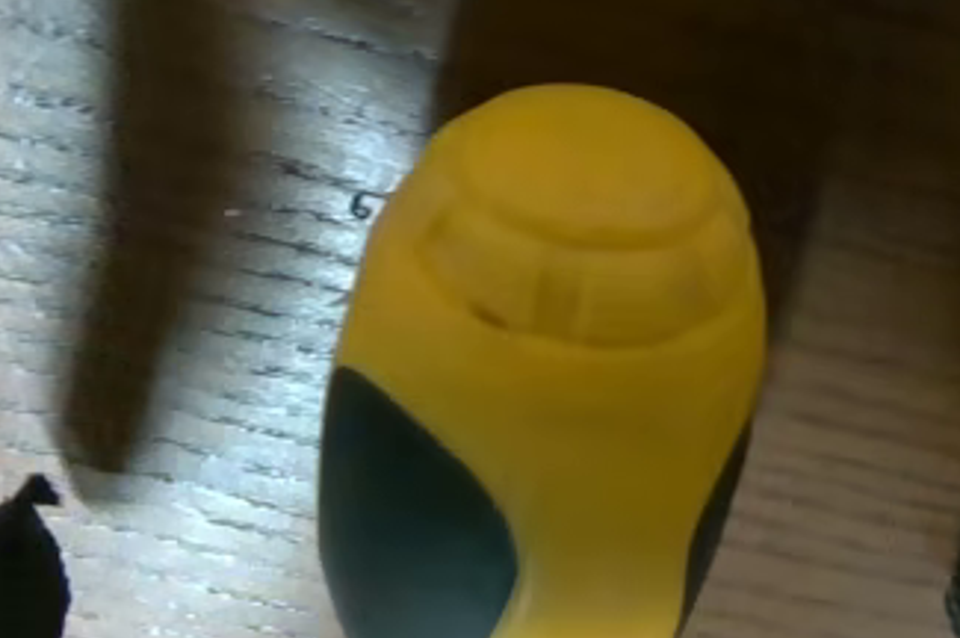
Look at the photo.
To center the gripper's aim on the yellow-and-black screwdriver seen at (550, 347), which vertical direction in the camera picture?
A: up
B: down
A

